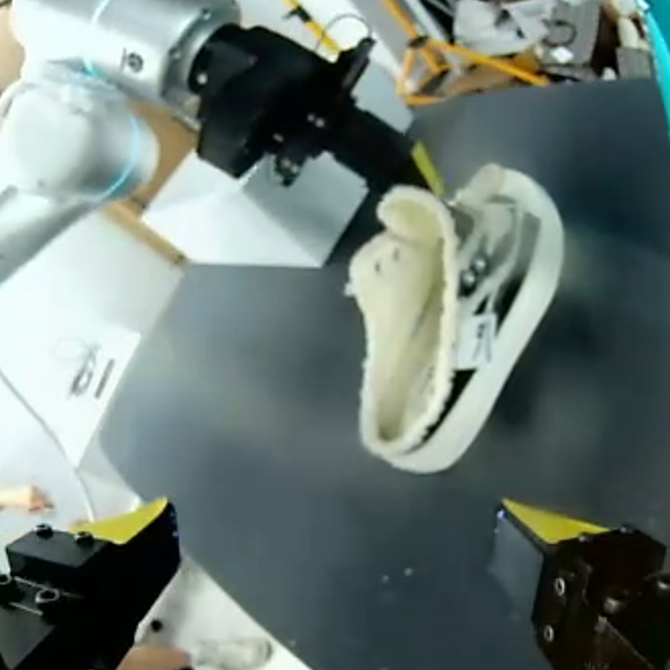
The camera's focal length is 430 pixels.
Question: Teleop here, how wide is the shoe located at (453,288) so I can set the jaws (cm)?
Answer: Something like 13.6 centimetres.

Question: Report the depth value at the shoe located at (453,288). Give it in cm.
Answer: The camera is 24.3 centimetres from the shoe located at (453,288).

